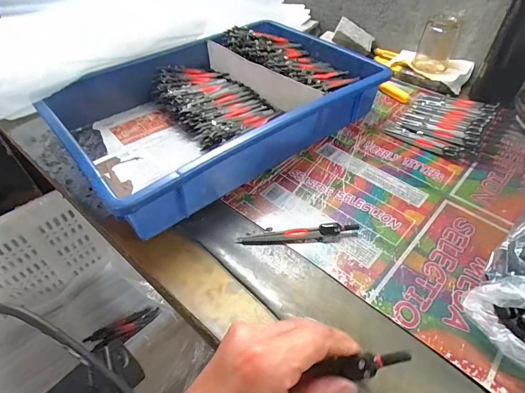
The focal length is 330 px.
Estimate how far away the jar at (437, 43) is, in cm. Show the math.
Endpoints: (448, 14), (427, 73)
Actual span ≈ 11.2 cm
Span in the image = √((448 - 427)² + (73 - 14)²) = 63 px
Depth = focal length × actual span / span in the image = 330 × 11.2 / 63 = 58.7 cm
